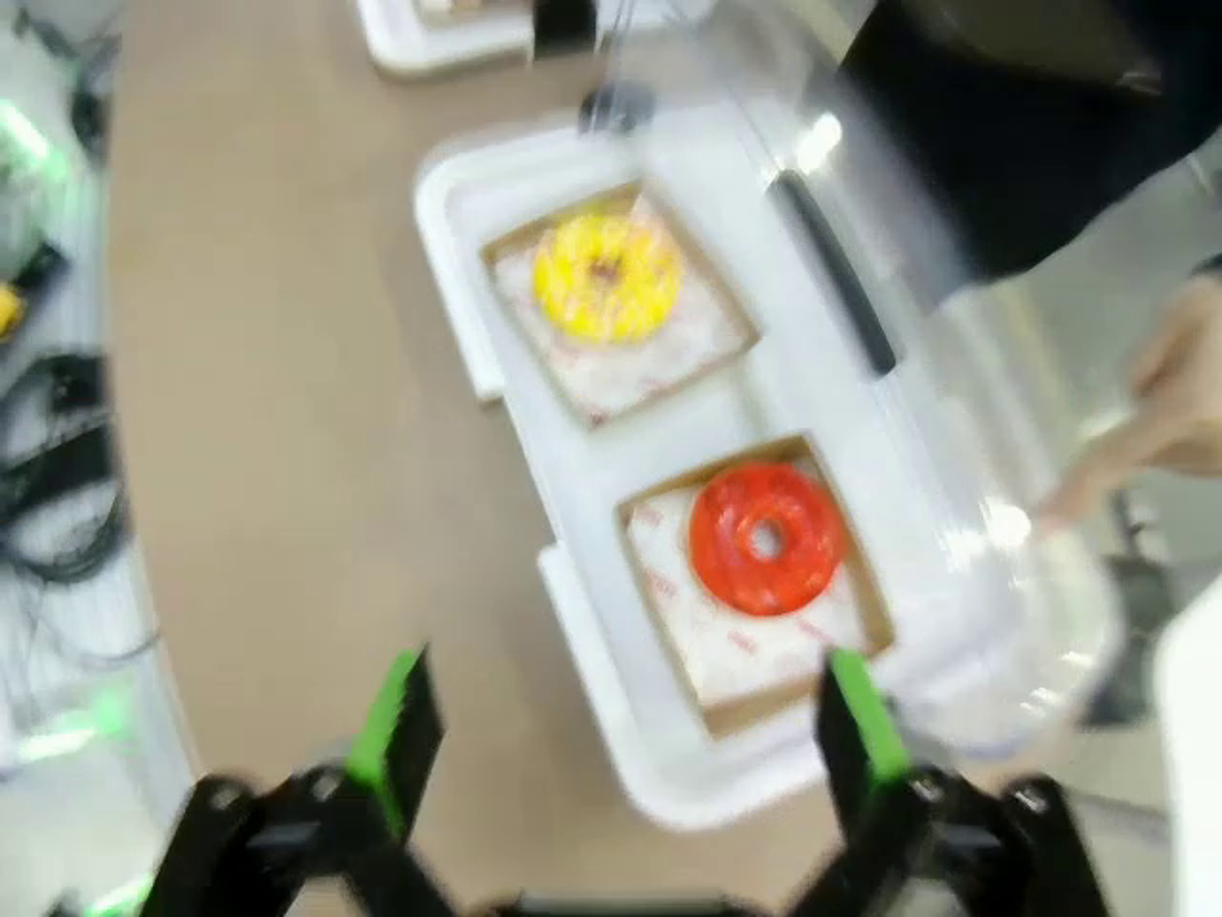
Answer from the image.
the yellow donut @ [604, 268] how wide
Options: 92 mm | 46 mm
92 mm
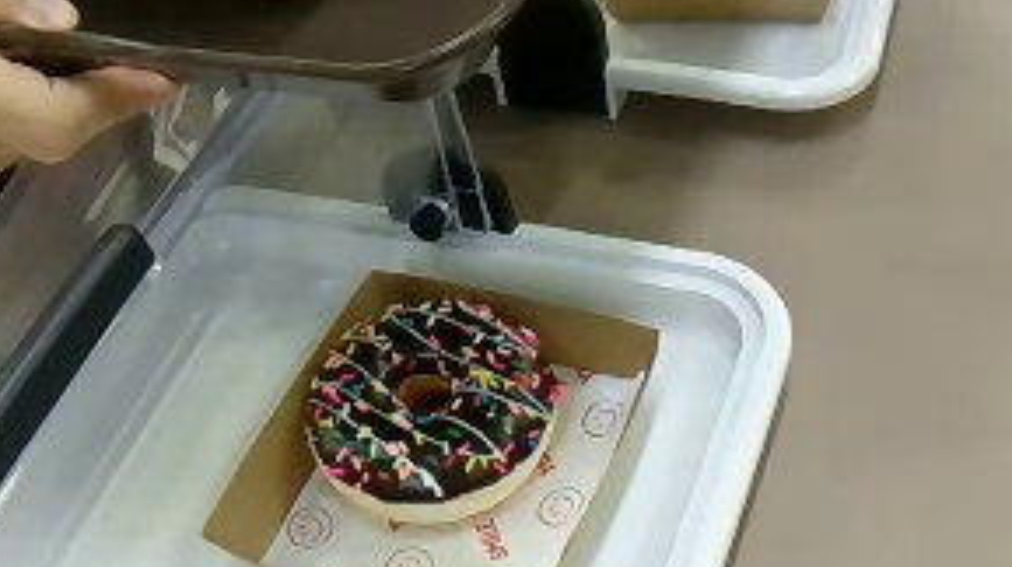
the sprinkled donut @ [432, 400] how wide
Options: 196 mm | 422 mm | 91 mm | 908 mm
91 mm
